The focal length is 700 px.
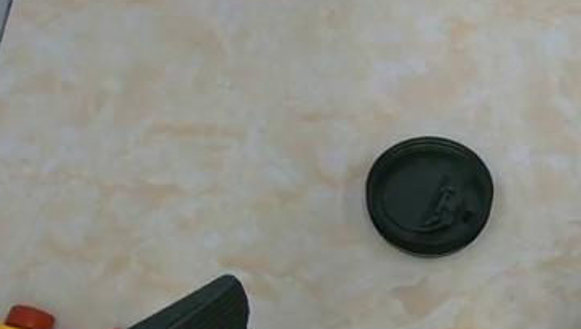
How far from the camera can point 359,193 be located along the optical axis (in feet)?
1.767

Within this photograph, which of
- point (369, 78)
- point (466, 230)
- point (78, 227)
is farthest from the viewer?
point (369, 78)

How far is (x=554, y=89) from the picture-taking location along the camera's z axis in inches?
22.61

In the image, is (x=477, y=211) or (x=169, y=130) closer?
(x=477, y=211)

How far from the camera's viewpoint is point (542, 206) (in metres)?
0.525

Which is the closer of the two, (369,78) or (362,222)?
(362,222)

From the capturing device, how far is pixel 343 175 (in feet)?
1.792

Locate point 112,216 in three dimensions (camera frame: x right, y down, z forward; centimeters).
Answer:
(-12.3, 3.8, 54.1)

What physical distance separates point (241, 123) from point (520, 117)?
226 millimetres

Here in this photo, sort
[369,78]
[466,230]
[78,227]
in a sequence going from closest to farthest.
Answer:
[466,230] → [78,227] → [369,78]

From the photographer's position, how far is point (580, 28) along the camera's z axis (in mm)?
604

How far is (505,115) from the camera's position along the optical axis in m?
0.565

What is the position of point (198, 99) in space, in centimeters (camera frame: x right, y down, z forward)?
(-6.8, -5.1, 58.5)

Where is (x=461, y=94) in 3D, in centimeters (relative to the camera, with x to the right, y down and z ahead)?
(14.3, -5.9, 57.6)

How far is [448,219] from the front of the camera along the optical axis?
0.499 m

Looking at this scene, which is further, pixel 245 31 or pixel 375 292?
pixel 245 31

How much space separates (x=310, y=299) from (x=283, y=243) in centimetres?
4.7

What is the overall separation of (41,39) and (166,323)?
54.1 centimetres

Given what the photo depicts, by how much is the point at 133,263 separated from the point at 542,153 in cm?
32.1

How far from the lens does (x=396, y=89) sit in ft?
1.906

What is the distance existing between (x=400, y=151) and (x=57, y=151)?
253 mm

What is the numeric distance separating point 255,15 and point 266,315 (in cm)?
26.2

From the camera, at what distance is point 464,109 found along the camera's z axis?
0.570 meters
